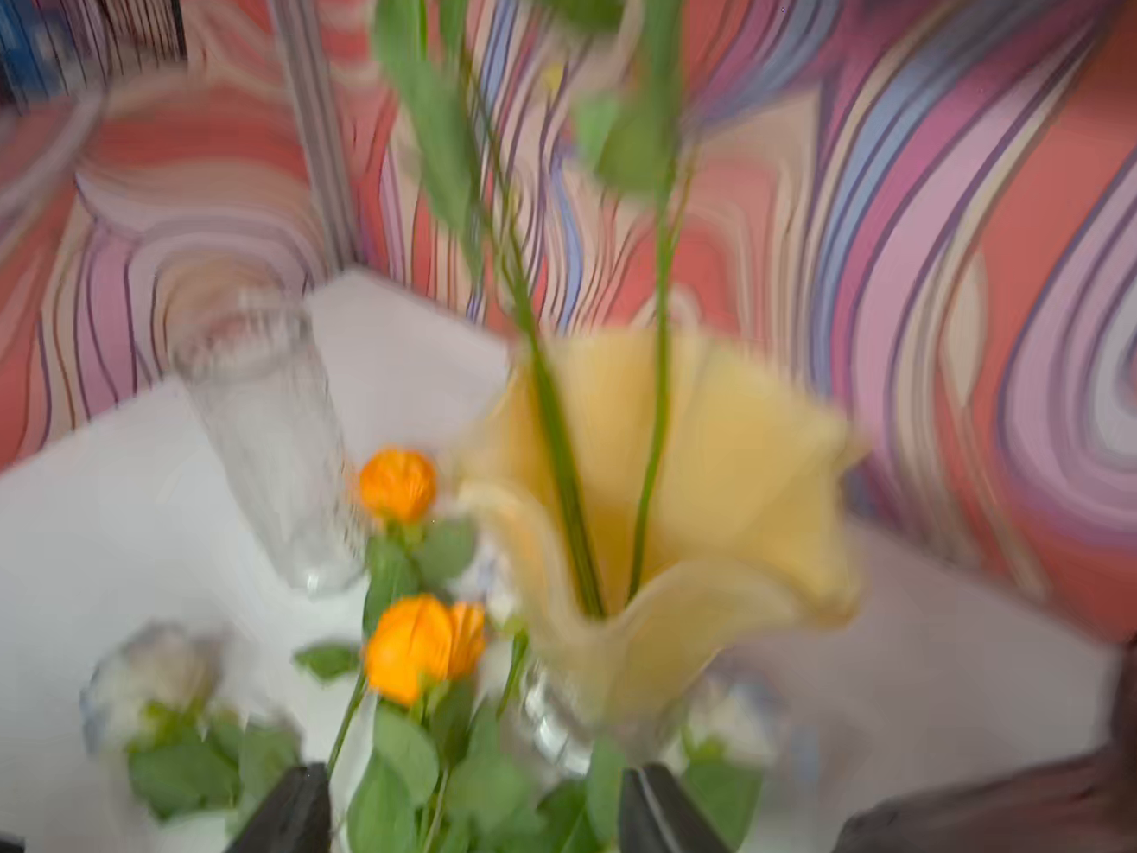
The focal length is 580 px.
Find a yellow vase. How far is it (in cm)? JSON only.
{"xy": [735, 579], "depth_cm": 16.8}
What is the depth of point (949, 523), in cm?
45.5
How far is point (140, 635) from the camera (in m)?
0.362
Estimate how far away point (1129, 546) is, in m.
0.384
